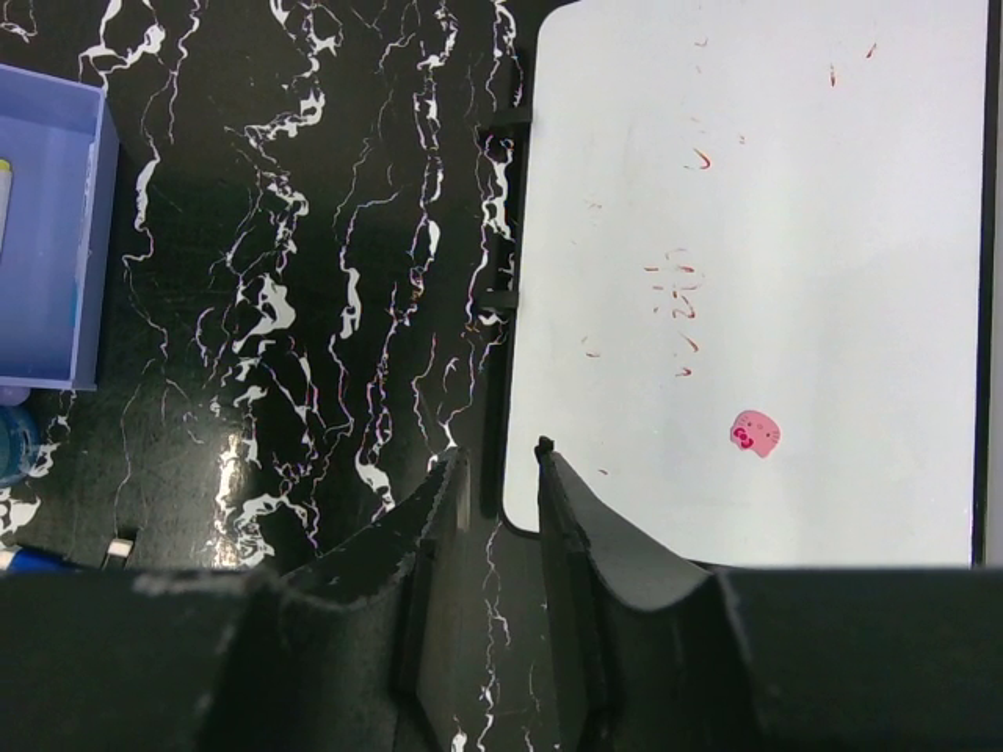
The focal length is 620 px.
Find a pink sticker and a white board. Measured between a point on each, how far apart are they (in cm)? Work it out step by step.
Pink sticker: pixel (754, 431), depth ≈ 37.9 cm
White board: pixel (817, 251), depth ≈ 36.9 cm
Offset in the image plane ≈ 11.5 cm
Depth offset = 37.9 − 36.9 = 1.0 cm
Straight-line distance = √(offset in the image plane² + depth offset²) = √(11.5² + 1.0²) = 11.5 cm
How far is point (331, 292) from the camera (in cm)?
44.9
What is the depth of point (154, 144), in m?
0.408
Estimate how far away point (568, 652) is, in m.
0.098
